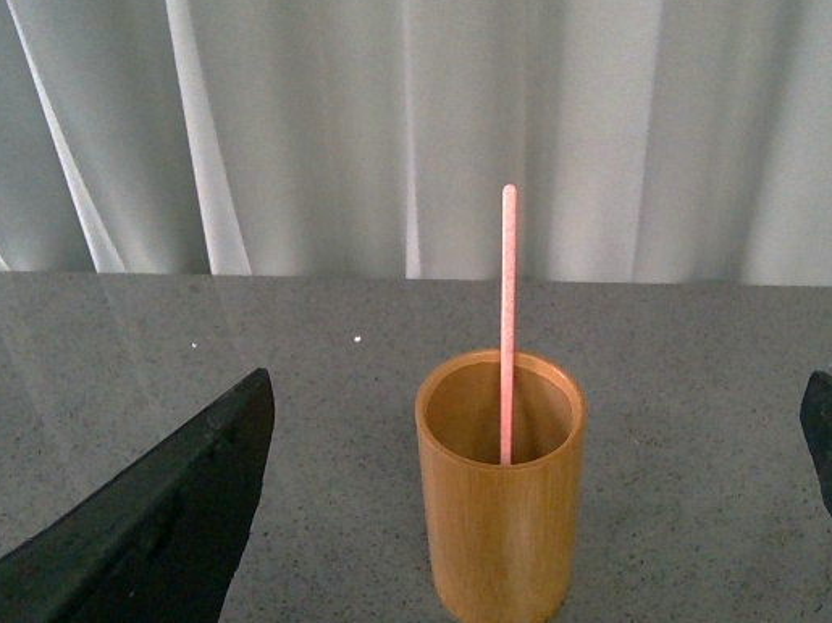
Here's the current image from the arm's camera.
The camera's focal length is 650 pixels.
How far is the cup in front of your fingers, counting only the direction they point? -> about 11.6 cm
